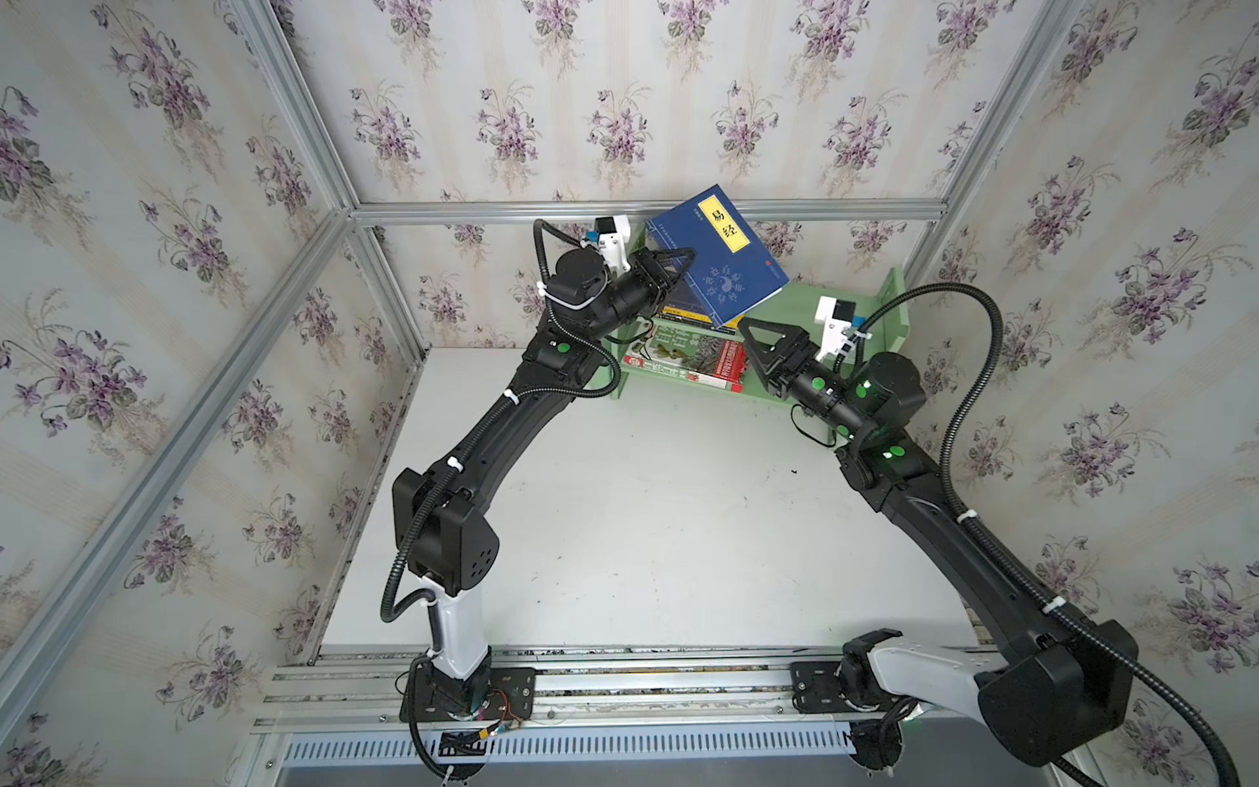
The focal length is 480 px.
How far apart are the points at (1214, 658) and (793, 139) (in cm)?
95.6
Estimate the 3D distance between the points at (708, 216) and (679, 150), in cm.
31.6
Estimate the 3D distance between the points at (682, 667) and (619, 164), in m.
0.94
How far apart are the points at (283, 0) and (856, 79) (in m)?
0.96
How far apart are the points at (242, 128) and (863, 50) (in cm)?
99.3
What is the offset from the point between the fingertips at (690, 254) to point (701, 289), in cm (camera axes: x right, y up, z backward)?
1.4, -5.3, 1.3
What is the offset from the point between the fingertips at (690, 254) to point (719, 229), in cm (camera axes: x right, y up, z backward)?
4.4, 4.1, -1.2
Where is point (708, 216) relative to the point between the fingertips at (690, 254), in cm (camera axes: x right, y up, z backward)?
2.8, 6.2, -1.8
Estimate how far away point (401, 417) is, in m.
1.12
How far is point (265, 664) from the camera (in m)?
0.74
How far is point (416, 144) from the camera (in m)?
0.93
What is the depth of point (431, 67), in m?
0.84
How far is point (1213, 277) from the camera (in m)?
0.57
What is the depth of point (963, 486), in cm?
97.4
